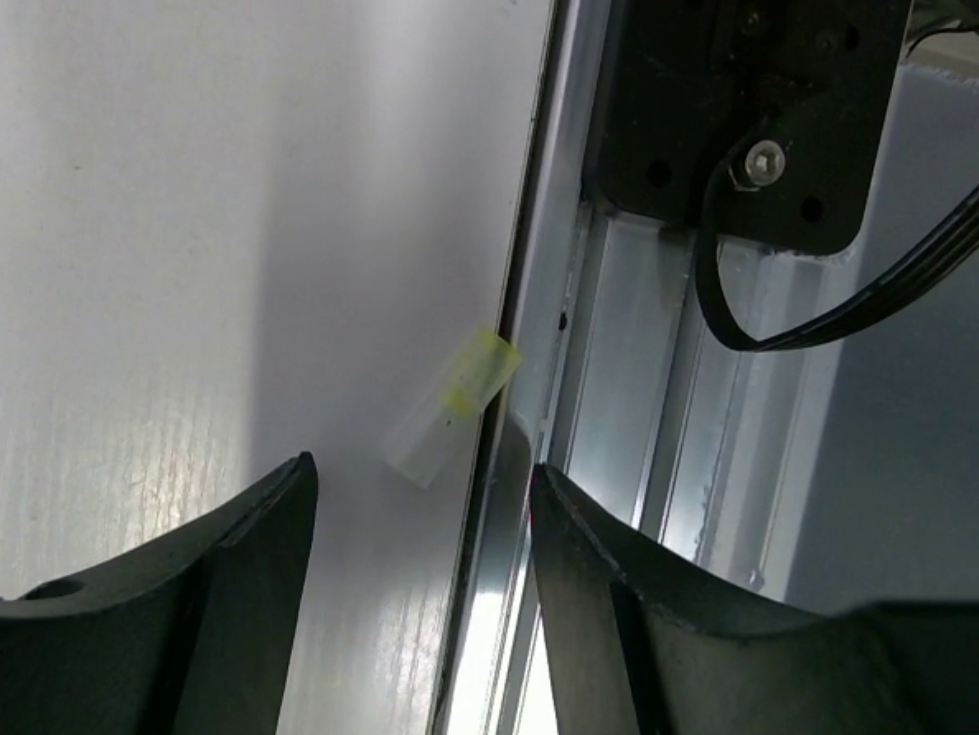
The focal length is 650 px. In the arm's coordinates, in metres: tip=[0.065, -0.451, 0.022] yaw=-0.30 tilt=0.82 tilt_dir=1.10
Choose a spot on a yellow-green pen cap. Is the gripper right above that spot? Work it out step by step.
Yellow-green pen cap: pixel (452, 409)
Spot straight below the gripper: (419, 469)
Gap right in the picture ≈ 0.008 m
Gap up in the picture ≈ 0.014 m
Picture right, in the arm's axes = (cos(yaw), sin(yaw)) = (cos(-0.30), sin(-0.30)) = (0.955, -0.296)
Picture up, in the arm's axes = (-sin(yaw), cos(yaw)) = (0.296, 0.955)
Move = gap right × picture right + gap up × picture up = 0.008 × (0.955, -0.296) + 0.014 × (0.296, 0.955) = (0.012, 0.011) m
Goal = tip + move = (0.065, -0.451) + (0.012, 0.011) = (0.077, -0.440) m
Length of the move = √(0.012² + 0.011²) = 0.016 m
Lined up (within 0.02 m)? 0.016 < 0.02, so yes
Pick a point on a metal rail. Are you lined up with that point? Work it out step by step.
Metal rail: pixel (615, 379)
Spot straight below the gripper: (419, 469)
Gap right in the picture ≈ 0.049 m
Gap up in the picture ≈ 0.021 m
Picture right, in the arm's axes = (cos(yaw), sin(yaw)) = (cos(-0.30), sin(-0.30)) = (0.955, -0.296)
Picture up, in the arm's axes = (-sin(yaw), cos(yaw)) = (0.296, 0.955)
Move = gap right × picture right + gap up × picture up = 0.049 × (0.955, -0.296) + 0.021 × (0.296, 0.955) = (0.053, 0.006) m
Goal = tip + move = (0.065, -0.451) + (0.053, 0.006) = (0.118, -0.445) m
Length of the move = √(0.053² + 0.006²) = 0.053 m
Lined up (within 0.02 m)? 0.053 ≥ 0.02, so no
